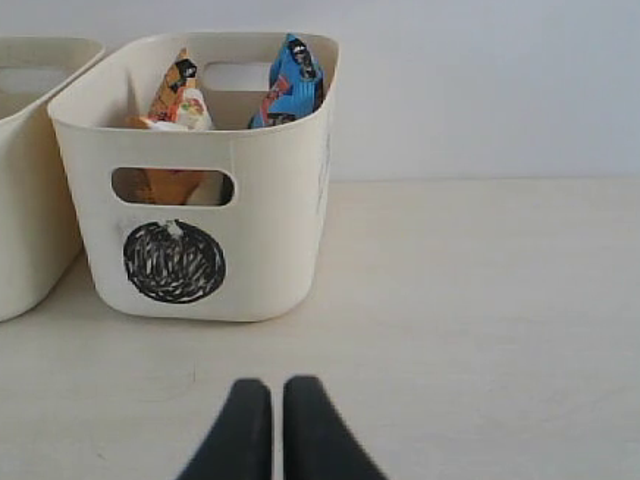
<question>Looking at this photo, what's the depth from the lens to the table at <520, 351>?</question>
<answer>18.5 inches or so.</answer>
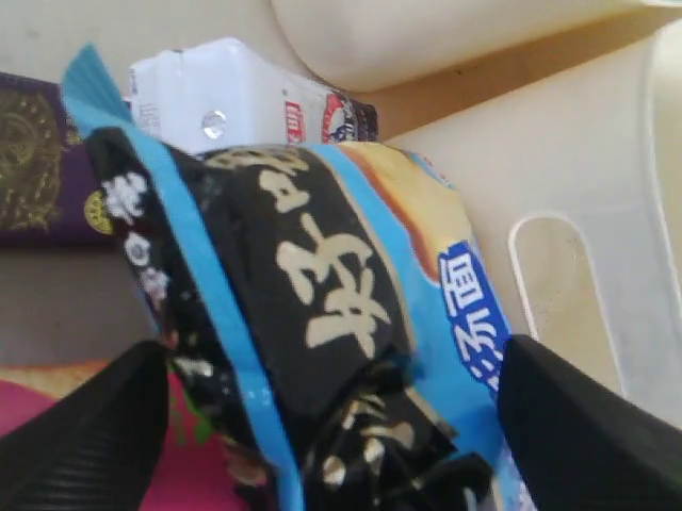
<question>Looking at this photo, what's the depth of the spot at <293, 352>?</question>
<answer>3.3 inches or so.</answer>
